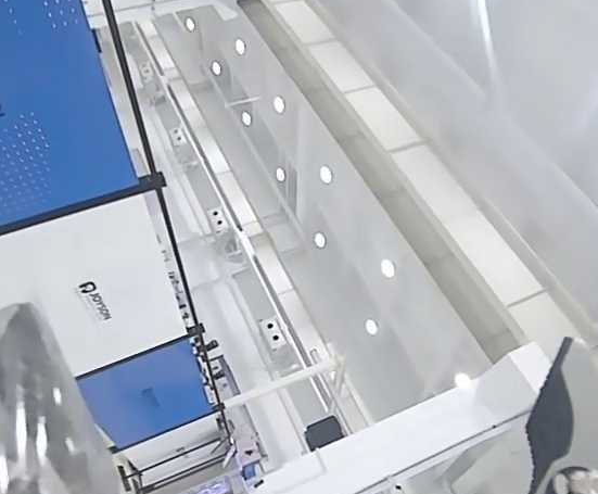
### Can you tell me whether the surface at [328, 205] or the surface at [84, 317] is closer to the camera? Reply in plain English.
The surface at [328, 205] and the surface at [84, 317] differ in depth, and the closer of them is the surface at [84, 317].

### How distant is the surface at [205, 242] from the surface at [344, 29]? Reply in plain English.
The surface at [344, 29] and the surface at [205, 242] sit about 4.76 metres from each other.

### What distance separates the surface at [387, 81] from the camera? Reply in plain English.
From the lens, the surface at [387, 81] is about 9.54 metres away.

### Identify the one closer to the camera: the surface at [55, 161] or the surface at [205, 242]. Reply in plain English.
Comparing how far the surface at [55, 161] and the surface at [205, 242] are from the camera, the nearer is the surface at [55, 161].

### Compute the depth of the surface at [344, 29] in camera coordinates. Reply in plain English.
Seen from the camera, the surface at [344, 29] lies at a depth of 10.28 metres.

